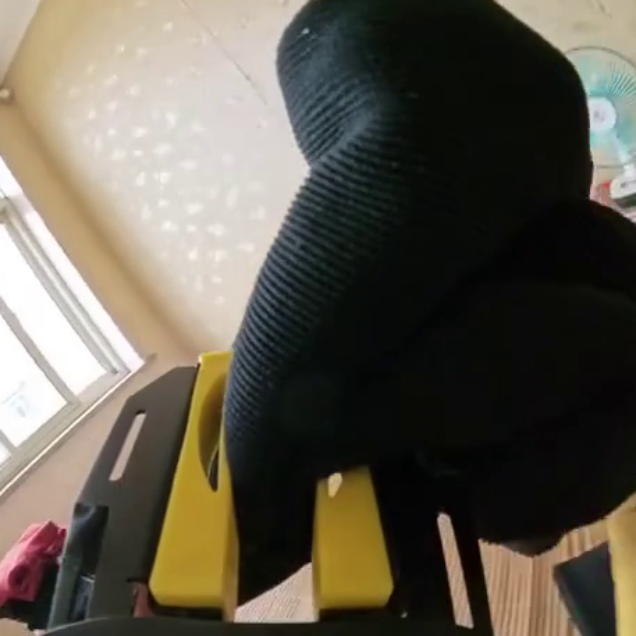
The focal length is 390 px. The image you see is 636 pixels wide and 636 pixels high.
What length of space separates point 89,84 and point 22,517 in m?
2.229

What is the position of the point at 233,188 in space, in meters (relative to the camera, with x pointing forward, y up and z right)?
(1.748, 0.609, -0.382)

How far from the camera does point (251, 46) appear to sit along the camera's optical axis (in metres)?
1.394

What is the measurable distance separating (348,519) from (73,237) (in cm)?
245.6

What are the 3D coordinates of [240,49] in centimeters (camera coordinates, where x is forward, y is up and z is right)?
(141.1, 112.7, -28.6)

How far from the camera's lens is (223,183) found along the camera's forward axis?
1749 mm

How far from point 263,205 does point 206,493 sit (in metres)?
1.771

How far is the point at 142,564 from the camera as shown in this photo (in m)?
0.054

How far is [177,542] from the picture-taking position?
0.193ft

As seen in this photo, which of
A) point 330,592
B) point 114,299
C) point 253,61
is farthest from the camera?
point 114,299

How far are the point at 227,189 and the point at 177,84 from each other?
56.2cm

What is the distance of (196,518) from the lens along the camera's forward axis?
6.4 centimetres

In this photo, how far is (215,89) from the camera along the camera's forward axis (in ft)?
5.037

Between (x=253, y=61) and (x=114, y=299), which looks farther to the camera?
(x=114, y=299)

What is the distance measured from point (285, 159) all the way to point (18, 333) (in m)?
1.657

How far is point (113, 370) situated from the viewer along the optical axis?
209.4 centimetres

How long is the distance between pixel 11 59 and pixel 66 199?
110.6 cm

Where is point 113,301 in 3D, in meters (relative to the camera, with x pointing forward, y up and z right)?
(2.065, 0.120, -1.179)

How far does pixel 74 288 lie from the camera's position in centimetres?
201.5

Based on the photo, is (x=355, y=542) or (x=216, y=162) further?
(x=216, y=162)

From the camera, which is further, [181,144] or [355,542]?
[181,144]

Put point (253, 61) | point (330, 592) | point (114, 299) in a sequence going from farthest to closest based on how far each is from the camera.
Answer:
1. point (114, 299)
2. point (253, 61)
3. point (330, 592)

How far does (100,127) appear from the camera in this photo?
1.796 m
